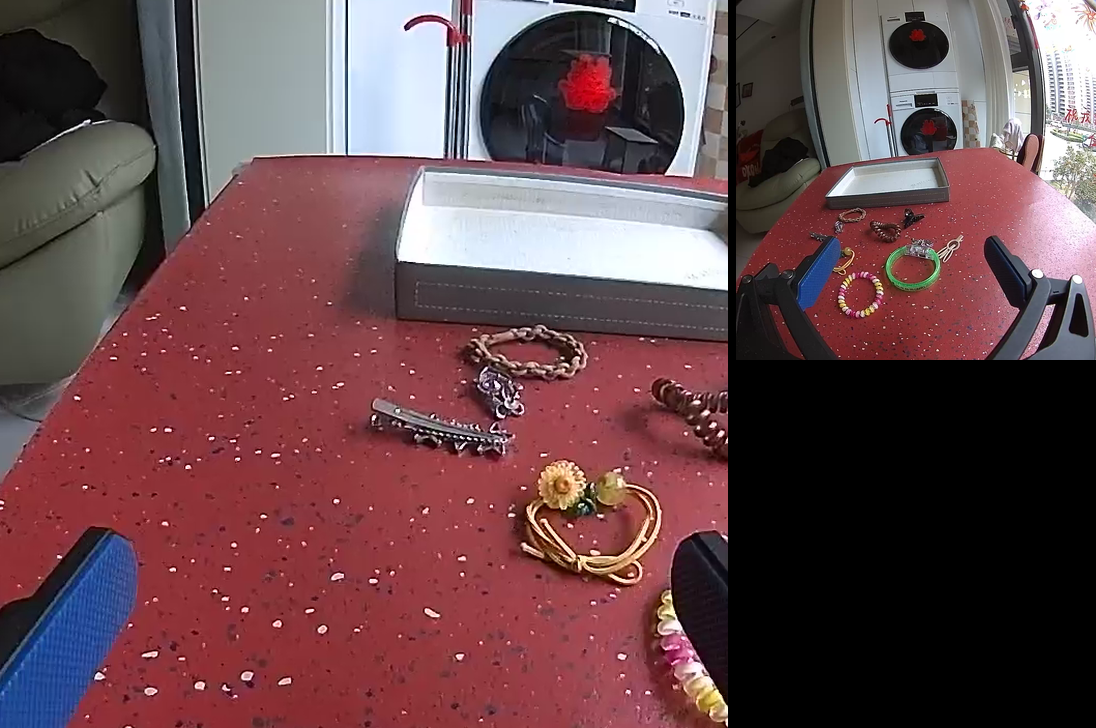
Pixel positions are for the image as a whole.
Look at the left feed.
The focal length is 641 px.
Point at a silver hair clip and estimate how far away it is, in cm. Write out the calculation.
Pixel: (441, 434)
Edges: (370, 413), (506, 450)
Size in pixels = √((506 - 370)² + (450 - 413)²) = 141 px
Physical size ≈ 6.3 cm
Depth = focal length × physical size / size in pixels = 641 × 6.3 / 141 = 28.6 cm
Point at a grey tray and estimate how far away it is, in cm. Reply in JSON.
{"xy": [612, 312], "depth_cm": 35.6}
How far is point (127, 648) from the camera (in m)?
0.19
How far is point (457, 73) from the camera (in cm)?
118.0
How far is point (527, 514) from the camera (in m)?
0.24
